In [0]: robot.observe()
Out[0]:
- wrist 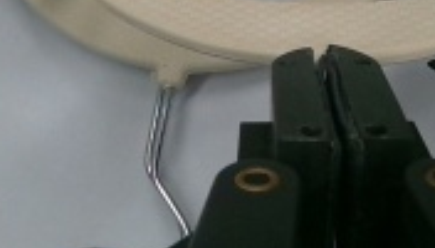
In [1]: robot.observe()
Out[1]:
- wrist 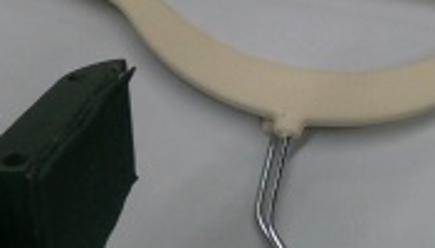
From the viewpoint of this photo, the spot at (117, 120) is 3.7 inches away.
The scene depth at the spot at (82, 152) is 3.2 inches.
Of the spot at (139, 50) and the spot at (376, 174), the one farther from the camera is the spot at (139, 50).
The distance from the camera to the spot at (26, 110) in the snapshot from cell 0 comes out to 6.9 inches.
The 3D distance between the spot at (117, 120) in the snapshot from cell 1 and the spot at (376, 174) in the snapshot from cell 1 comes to 3.7 inches.
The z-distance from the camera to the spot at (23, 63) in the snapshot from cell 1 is 7.3 inches.
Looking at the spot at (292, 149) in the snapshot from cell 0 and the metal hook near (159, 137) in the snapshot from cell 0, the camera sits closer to the spot at (292, 149) in the snapshot from cell 0.
